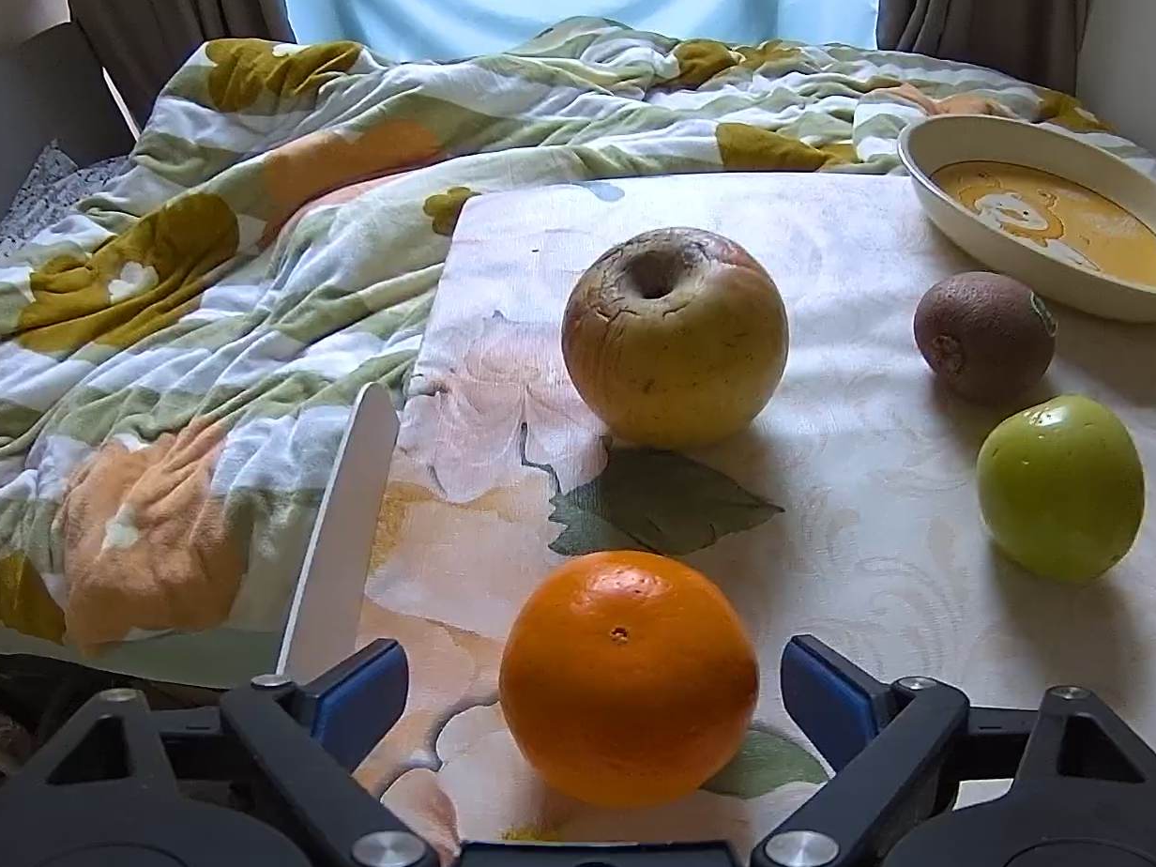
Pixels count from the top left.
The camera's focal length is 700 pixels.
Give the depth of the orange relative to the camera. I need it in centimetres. Looking through the camera, the orange is about 13.1 cm away.
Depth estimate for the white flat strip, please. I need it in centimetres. Seen from the camera, the white flat strip lies at a depth of 19.0 cm.
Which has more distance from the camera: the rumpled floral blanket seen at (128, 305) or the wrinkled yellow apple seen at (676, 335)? As for the wrinkled yellow apple seen at (676, 335) and the rumpled floral blanket, the farther away is the rumpled floral blanket.
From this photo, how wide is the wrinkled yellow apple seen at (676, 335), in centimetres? To fit around the wrinkled yellow apple seen at (676, 335), the fingers should spread 6.8 cm.
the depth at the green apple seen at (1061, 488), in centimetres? The picture puts the green apple seen at (1061, 488) at a depth of 16.0 cm.
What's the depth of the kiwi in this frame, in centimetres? Seen from the camera, the kiwi lies at a depth of 21.0 cm.
